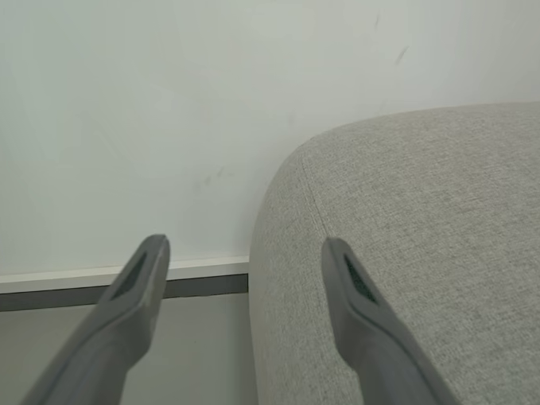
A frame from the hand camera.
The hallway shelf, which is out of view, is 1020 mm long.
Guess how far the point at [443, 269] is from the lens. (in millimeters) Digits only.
179
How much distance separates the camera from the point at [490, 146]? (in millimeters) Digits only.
246
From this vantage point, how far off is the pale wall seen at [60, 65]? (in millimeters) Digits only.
377
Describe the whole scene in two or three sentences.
A rounded piece of furniture covered in grey fabric fills the right side, in front of a pale wall with a few faint scuff marks. A light strip with a dark band below it runs along the bottom of the wall on the left, above a plain grey surface. Two grey gripper fingers reach in from the bottom edge.
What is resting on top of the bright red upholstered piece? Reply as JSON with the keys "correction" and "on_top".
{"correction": "The upholstered piece is grey, not bright red.", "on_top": "nothing visible"}
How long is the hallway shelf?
The hallway shelf is 1020 mm long.
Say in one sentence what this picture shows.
A gripper's two fingers point toward a rounded, grey fabric-covered piece of furniture beside a pale wall.
